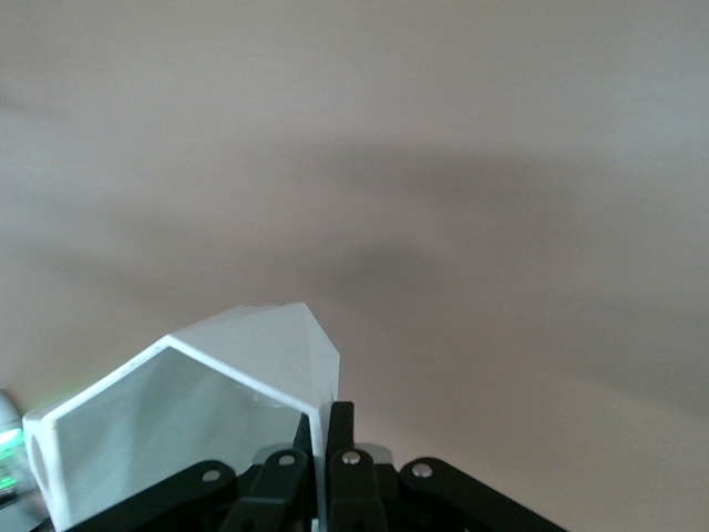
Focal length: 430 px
Input: Which of the point at column 235, row 426 and the point at column 76, row 193 is at the greater distance from the camera? Answer in a sentence.
Output: The point at column 76, row 193 is the more distant one.
Input: Looking at this photo, is the cup at column 188, row 405 or the point at column 18, row 192 farther from where the picture was taken? Answer in a sentence.
Output: The point at column 18, row 192 is farther.
Input: Camera-to-point at column 102, row 59 range, in metres? Tell me briefly.
Output: Close to 0.510 metres.
Input: For this image, determine the depth of the point at column 686, row 36. Use metres. Tell me briefly.
Output: 0.254 metres from the camera.
Input: From this vantage point, how far off is the point at column 146, row 293, in metres? Tell me briefly.
Output: Somewhere near 0.589 metres.
Input: distance camera the point at column 558, row 121
Use metres. Answer in a sentence.
Output: It's about 0.298 metres away.
Input: What's the spatial distance between the cup at column 188, row 405 and the point at column 686, row 36, in metres? Tell me briefly.
Output: About 0.342 metres apart.
